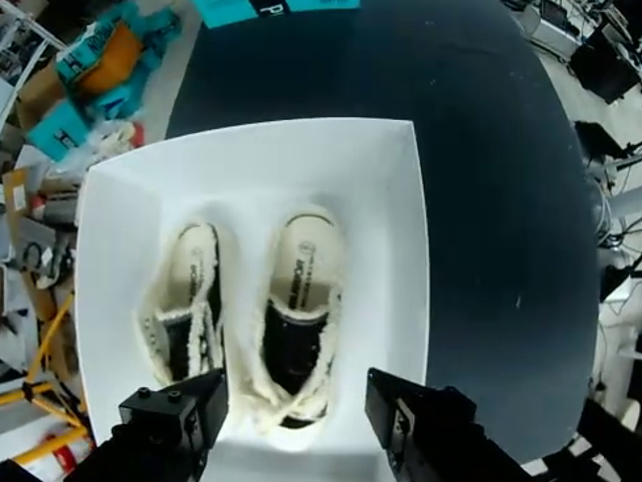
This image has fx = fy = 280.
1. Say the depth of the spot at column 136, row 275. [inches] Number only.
10.7
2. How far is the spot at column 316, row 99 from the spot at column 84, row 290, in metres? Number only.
0.356
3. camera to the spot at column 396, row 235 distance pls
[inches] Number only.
10.6
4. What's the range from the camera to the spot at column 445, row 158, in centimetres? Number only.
32.1
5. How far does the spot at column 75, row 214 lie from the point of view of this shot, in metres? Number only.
0.977
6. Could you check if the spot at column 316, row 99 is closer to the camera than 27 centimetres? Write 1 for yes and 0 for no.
0
